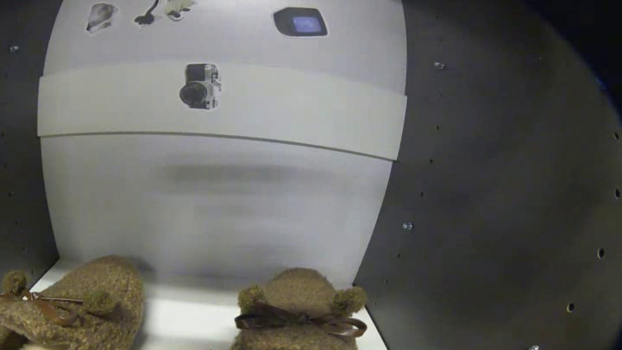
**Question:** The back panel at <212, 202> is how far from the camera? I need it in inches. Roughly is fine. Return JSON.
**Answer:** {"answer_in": 9}

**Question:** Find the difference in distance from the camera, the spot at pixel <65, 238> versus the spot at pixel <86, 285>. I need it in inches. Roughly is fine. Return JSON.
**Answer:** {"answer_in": 3}

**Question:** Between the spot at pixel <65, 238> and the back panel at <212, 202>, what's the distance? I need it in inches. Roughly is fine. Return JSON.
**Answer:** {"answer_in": 7}

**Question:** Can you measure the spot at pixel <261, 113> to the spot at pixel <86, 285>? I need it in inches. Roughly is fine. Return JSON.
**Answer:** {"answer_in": 8}

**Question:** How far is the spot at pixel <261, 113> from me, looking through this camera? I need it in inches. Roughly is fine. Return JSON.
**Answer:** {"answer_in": 9}

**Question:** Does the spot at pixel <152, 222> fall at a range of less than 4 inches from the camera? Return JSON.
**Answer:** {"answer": false}

